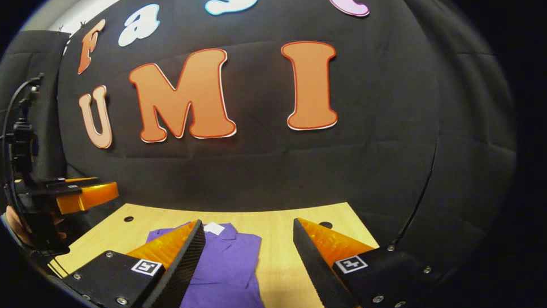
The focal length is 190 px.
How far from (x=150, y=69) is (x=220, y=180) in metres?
0.490

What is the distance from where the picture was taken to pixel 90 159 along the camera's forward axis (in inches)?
20.53

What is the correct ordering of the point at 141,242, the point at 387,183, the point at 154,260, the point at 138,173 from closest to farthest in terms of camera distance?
the point at 154,260
the point at 141,242
the point at 138,173
the point at 387,183

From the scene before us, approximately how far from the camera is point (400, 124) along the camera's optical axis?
0.537 meters

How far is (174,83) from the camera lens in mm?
427

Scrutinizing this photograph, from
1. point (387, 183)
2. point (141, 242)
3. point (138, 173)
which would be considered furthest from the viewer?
point (387, 183)

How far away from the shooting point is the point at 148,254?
74 millimetres

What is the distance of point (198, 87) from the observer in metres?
0.439

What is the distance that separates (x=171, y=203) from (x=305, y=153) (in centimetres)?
60.1

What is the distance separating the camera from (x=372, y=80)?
1.555 feet

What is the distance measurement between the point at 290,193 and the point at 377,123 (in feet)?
1.396

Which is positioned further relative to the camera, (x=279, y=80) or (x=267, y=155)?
(x=267, y=155)

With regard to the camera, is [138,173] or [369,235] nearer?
[369,235]

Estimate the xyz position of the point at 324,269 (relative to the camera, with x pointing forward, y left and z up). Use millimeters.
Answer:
(78, -31, -71)

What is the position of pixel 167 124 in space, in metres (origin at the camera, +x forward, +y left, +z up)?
(0.480, 0.322, 0.100)

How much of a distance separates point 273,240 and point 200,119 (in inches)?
19.07

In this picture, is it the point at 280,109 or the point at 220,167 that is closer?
the point at 280,109

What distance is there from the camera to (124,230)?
47.5 centimetres

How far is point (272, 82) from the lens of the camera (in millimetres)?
459

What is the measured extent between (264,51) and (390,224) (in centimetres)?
99.9

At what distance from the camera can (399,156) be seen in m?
0.592

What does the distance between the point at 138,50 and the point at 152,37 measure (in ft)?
0.235

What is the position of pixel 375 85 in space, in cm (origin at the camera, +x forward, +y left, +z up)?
(48.1, -34.0, 24.0)
